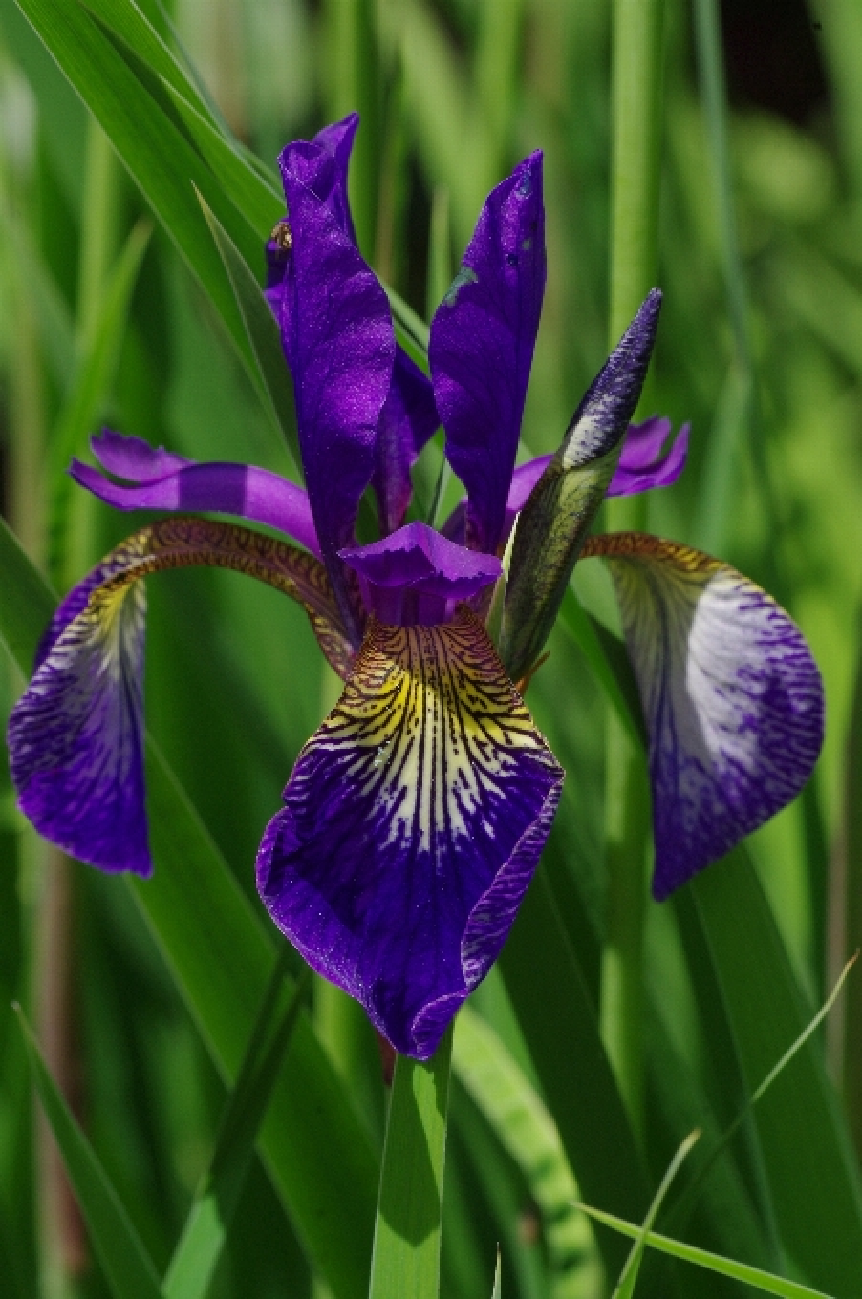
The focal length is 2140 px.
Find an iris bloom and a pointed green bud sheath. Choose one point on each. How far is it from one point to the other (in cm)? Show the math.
Iris bloom: at (415, 621), depth: about 22.5 cm
Pointed green bud sheath: at (572, 495), depth: about 21.6 cm
Offset in the image plane: about 2.0 cm
Depth offset = 22.5 - 21.6 = 0.9 cm
Straight-line distance = sqrt(offset in the image plane^2 + depth offset^2) = sqrt(2.0^2 + 0.9^2) = 2.2 cm
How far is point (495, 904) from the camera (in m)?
0.198
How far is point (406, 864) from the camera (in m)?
0.205
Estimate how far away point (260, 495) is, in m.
0.247
